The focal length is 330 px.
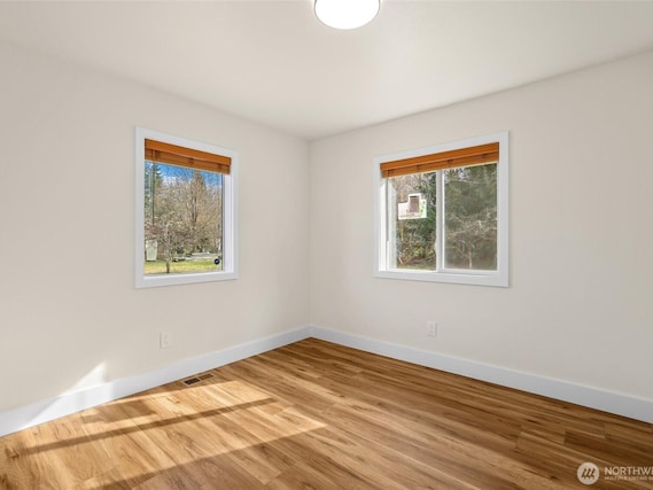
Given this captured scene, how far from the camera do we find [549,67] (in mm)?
2473

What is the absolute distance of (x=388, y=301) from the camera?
3.57 m

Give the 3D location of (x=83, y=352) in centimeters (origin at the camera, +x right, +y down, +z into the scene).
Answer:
(-177, 78, 235)

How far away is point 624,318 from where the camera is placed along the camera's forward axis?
2.39 meters

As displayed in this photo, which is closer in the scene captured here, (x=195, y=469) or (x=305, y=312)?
(x=195, y=469)

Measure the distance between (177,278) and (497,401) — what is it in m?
2.80

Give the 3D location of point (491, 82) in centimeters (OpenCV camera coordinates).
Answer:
(131, -130, 269)

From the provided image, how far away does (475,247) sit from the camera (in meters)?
3.13

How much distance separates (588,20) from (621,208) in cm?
126

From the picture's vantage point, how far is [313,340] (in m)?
4.11

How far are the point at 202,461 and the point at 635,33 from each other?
3.62 metres

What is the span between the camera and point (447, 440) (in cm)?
206

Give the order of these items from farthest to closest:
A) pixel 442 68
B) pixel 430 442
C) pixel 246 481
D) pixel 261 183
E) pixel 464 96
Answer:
pixel 261 183
pixel 464 96
pixel 442 68
pixel 430 442
pixel 246 481

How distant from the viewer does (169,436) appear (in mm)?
2046

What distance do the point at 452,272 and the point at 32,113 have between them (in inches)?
140

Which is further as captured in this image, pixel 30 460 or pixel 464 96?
pixel 464 96

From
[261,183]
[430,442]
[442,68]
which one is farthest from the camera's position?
[261,183]

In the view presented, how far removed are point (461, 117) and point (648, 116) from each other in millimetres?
1245

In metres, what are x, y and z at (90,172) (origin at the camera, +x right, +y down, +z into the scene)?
(-1.75, -0.54, 2.39)

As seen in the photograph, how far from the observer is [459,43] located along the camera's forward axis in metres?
2.17

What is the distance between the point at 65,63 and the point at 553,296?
13.1ft

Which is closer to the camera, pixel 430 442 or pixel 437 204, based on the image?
pixel 430 442

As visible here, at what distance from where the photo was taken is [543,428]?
86.7 inches
